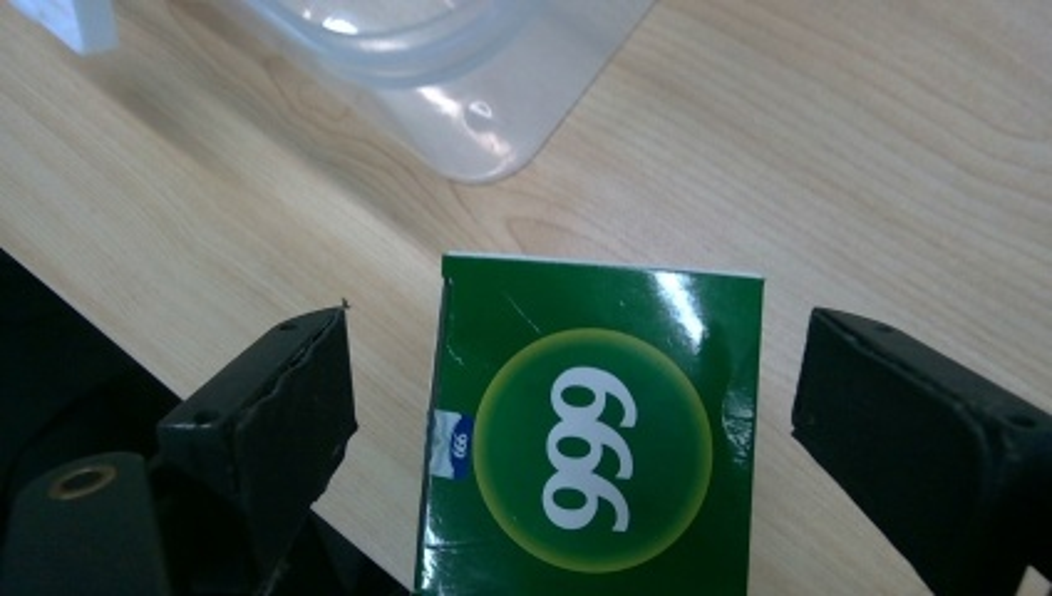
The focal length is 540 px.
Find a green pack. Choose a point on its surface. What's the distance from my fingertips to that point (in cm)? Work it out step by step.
Where the fingertips would meet: at (567, 329), depth ≈ 11.2 cm
Green pack: at (589, 465), depth ≈ 11.9 cm
Ahead = object depth - fingertip depth = 11.9 - 11.2 = 0.7 cm
Right of the fingertips ≈ 0.5 cm
Down from the fingertips ≈ 3.0 cm
Total distance = sqrt(ahead^2 + right^2 + down^2) = sqrt(0.7^2 + 0.5^2 + 3.0^2) = 3.1 cm
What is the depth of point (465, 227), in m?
0.209
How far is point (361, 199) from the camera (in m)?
0.215
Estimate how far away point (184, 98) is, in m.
0.228
